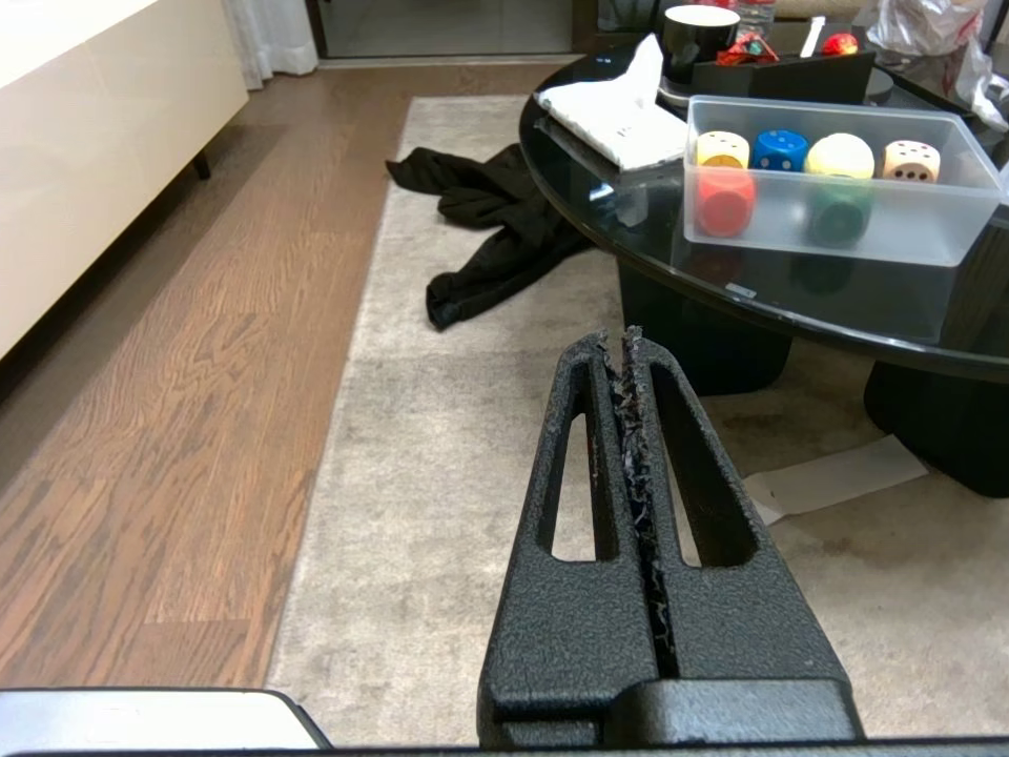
**Question:** Which is the closer of the two, the box @ (923, 219) or the rug?
**Answer:** the box

**Question:** Along its longest axis, how long is the box @ (923, 219)?
**Answer:** 25 cm

